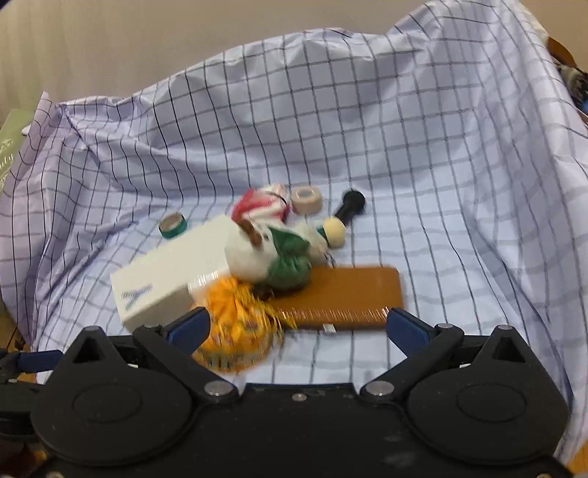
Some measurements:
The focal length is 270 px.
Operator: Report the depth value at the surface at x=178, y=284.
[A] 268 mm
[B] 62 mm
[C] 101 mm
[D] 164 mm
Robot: [A] 268 mm
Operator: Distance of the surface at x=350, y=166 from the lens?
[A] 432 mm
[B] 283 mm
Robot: [A] 432 mm
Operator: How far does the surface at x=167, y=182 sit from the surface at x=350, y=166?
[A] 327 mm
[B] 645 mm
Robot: [A] 327 mm
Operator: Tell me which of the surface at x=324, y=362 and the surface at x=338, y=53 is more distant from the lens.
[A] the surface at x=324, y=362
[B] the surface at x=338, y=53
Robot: [B] the surface at x=338, y=53
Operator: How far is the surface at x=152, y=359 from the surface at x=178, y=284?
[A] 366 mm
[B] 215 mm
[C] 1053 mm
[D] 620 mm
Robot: [B] 215 mm
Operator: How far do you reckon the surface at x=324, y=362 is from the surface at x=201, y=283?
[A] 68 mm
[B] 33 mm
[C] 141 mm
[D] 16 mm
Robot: [C] 141 mm
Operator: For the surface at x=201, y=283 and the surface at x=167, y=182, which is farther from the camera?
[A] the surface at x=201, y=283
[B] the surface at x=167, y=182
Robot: [B] the surface at x=167, y=182
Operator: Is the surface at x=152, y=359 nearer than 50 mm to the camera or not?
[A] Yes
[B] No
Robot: [B] No
